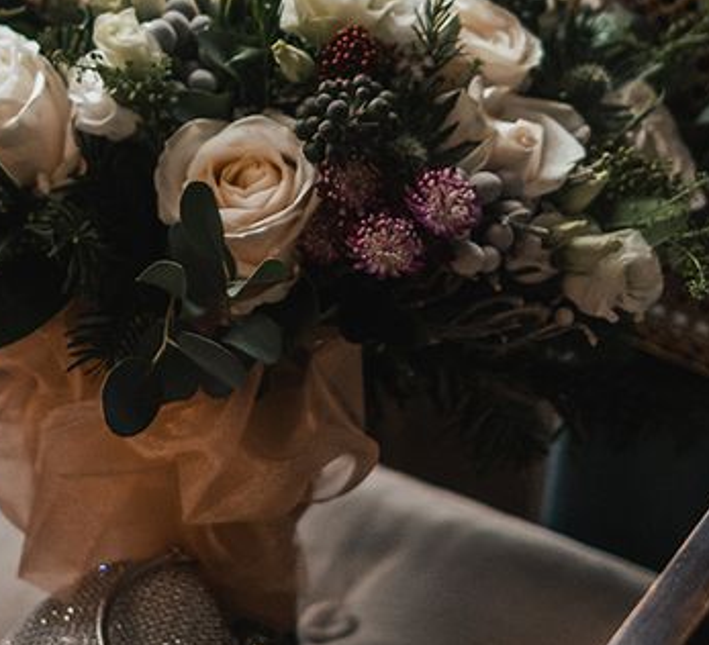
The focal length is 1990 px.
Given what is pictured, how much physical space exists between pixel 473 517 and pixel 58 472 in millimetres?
329

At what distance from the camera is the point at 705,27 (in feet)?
3.42

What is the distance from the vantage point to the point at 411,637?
1.09 meters

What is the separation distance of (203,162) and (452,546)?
1.29ft

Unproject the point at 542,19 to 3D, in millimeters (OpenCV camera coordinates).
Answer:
(93, -150, 989)

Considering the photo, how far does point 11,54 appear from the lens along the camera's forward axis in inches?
34.3

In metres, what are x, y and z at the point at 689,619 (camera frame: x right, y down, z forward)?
(0.13, 0.11, 0.78)

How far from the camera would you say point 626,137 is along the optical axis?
956 millimetres

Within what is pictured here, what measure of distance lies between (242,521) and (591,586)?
0.87 ft

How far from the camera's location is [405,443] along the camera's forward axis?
1.54m

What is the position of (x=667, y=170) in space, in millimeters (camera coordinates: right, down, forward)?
(145, -71, 932)

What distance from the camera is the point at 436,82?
88 centimetres

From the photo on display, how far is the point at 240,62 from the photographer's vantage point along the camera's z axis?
883 millimetres

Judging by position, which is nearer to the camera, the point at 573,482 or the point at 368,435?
the point at 368,435

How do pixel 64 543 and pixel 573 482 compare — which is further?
pixel 573 482

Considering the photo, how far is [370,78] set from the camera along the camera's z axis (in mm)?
866

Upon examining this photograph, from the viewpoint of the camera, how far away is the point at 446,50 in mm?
881

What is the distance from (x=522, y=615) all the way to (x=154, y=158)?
14.6 inches

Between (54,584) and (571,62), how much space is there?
36cm

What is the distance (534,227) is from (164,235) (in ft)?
0.54

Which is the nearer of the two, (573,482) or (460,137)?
(460,137)
